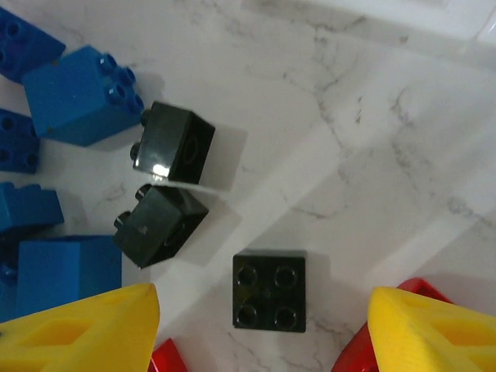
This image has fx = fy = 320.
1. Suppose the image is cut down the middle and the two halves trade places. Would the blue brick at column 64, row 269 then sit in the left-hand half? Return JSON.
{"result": "no"}
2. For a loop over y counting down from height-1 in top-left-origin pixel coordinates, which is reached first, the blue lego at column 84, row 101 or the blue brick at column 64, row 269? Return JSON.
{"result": "the blue brick"}
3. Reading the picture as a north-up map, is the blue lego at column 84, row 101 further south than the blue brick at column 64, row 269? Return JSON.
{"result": "no"}
